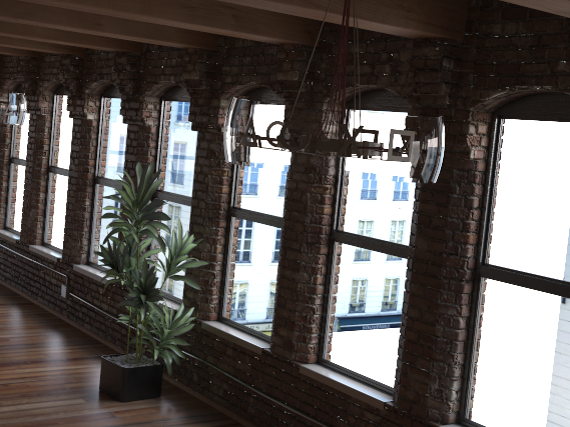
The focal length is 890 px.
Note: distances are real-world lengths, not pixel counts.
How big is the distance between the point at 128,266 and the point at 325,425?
2512 millimetres

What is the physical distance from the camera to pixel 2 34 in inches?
328

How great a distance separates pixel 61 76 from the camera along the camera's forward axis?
33.7ft

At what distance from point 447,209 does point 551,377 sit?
1.20 metres

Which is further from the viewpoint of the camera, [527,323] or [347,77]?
[347,77]

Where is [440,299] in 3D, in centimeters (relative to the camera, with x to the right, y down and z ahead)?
(99, 55, 571)

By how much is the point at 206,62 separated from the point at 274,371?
277 cm

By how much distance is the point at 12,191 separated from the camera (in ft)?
41.4

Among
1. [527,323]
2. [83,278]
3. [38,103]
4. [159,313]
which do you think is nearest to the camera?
[527,323]

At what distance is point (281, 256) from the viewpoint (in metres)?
7.10

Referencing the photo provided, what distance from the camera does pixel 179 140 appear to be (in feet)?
29.0

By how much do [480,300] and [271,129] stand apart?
311 centimetres

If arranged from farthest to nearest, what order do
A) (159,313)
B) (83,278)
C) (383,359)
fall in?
(83,278)
(159,313)
(383,359)

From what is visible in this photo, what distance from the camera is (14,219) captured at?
1251 cm

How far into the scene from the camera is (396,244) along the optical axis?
6.30 m

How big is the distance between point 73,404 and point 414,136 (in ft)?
17.7

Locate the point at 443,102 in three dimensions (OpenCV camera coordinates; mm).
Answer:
(988, -695, 5534)

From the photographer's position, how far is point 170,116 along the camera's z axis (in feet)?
29.5

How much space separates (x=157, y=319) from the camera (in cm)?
785

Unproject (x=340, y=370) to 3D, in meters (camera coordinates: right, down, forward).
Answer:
(0.41, 1.18, 6.71)

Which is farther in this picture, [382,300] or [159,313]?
[159,313]

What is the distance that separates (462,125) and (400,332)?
59.2 inches

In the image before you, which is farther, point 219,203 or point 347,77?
point 219,203
